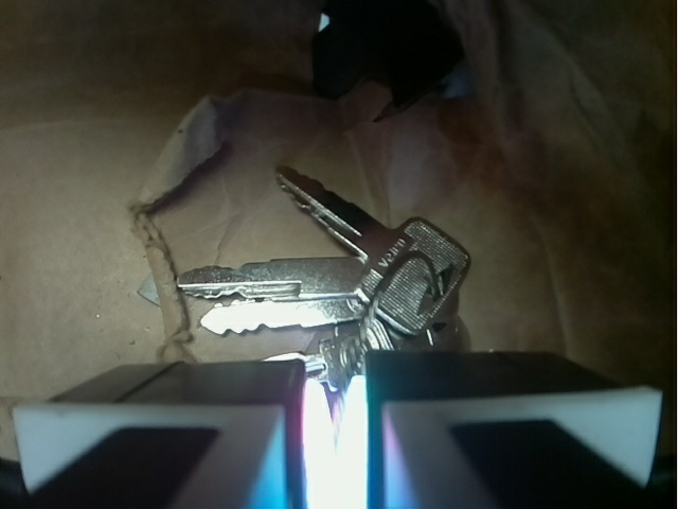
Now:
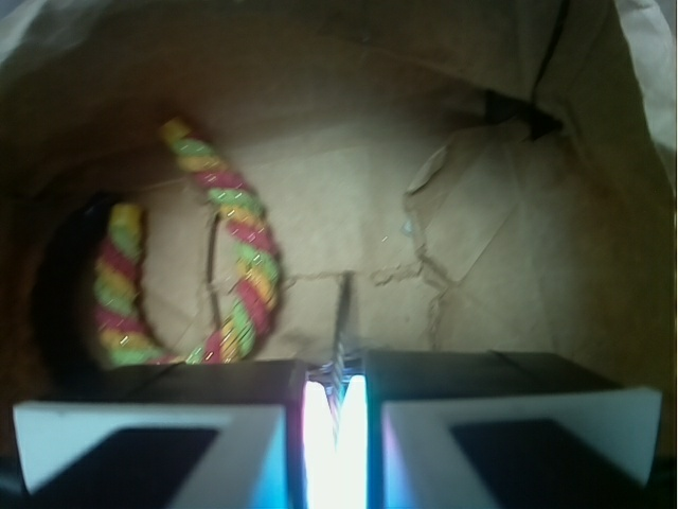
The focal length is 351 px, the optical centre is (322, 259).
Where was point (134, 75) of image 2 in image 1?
out of view
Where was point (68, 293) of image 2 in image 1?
out of view
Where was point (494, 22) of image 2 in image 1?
out of view
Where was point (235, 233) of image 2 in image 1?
out of view
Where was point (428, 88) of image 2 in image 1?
[202, 22]
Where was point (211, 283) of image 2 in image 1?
out of view
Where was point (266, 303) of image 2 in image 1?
out of view
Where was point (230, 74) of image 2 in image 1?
out of view
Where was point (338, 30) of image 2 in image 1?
out of view
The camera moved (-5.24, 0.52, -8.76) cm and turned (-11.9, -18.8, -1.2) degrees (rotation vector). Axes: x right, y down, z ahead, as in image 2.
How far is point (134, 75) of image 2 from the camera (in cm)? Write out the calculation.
In image 1: out of view, so can't triangulate
Estimated depth ≈ 12.8 cm
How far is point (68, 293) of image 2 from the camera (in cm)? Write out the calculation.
In image 1: out of view, so can't triangulate
Estimated depth ≈ 16.5 cm
